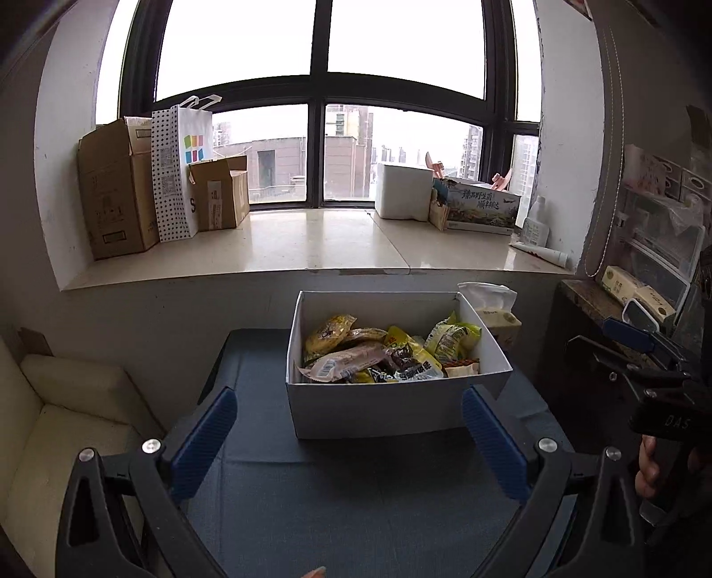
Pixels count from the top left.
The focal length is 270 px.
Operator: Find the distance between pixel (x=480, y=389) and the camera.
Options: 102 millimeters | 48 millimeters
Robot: 102 millimeters
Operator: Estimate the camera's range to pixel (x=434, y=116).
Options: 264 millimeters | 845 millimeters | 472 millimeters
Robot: 845 millimeters
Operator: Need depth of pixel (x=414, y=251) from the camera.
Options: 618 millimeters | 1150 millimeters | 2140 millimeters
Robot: 618 millimeters
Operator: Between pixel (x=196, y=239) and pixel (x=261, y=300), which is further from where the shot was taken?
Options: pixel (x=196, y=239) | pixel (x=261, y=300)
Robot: pixel (x=196, y=239)
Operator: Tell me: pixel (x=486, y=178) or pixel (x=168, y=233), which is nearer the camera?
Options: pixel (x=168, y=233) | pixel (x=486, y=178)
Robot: pixel (x=168, y=233)
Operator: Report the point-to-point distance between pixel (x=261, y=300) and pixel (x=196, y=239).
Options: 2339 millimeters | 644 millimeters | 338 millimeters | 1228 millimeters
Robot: 338 millimeters
